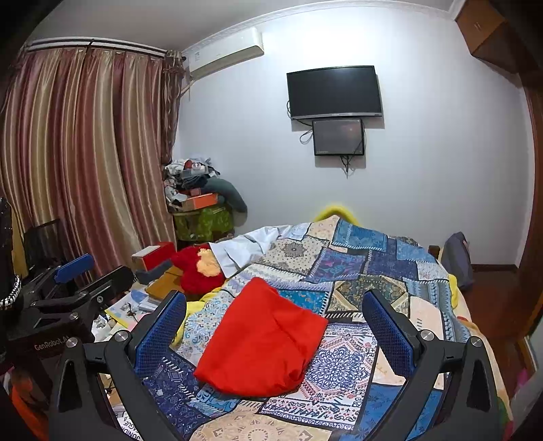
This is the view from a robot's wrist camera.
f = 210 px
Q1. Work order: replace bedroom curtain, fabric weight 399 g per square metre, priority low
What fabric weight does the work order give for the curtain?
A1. 399 g per square metre

Q2. Does the camera see the bedspread at 356,258 at a greater distance than pixel 207,362? Reply YES or NO.
A2. YES

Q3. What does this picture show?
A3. A robot gripper faces a bed with a patchwork-style cover and a red cloth on it, in a cluttered bedroom with striped curtains and wall-mounted screens.

Q4. What's the range from the camera to pixel 296,72, in centimetres? Digits only.
A4. 138.1

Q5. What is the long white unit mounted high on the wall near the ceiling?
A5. An air conditioner

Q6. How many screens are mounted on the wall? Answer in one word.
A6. Two

Q7. What's the range from the camera to pixel 358,213, in centimetres? Digits only.
A7. 165.2

